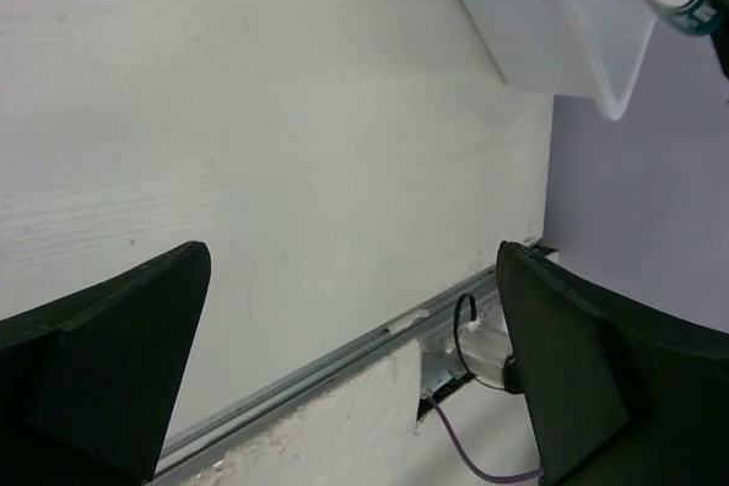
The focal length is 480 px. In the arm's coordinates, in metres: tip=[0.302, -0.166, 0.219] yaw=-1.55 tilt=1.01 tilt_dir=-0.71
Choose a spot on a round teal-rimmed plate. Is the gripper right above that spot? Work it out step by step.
Round teal-rimmed plate: at (695, 19)
Spot straight below the gripper: (104, 177)
Offset right in the picture ≈ 0.360 m
Offset up in the picture ≈ 0.109 m
Picture right, in the arm's axes = (cos(yaw), sin(yaw)) = (cos(-1.55), sin(-1.55)) = (0.021, -1.000)
Picture up, in the arm's axes = (-sin(yaw), cos(yaw)) = (1.000, 0.021)
Move = offset right · picture right + offset up · picture up = 0.360 · (0.021, -1.000) + 0.109 · (1.000, 0.021) = (0.117, -0.358) m
Goal = tip + move = (0.302, -0.166) + (0.117, -0.358) = (0.419, -0.524) m
Distance to move = √(0.117² + (-0.358)²) = 0.377 m
Lined up (within 0.02 m)? 0.377 ≥ 0.02, so no
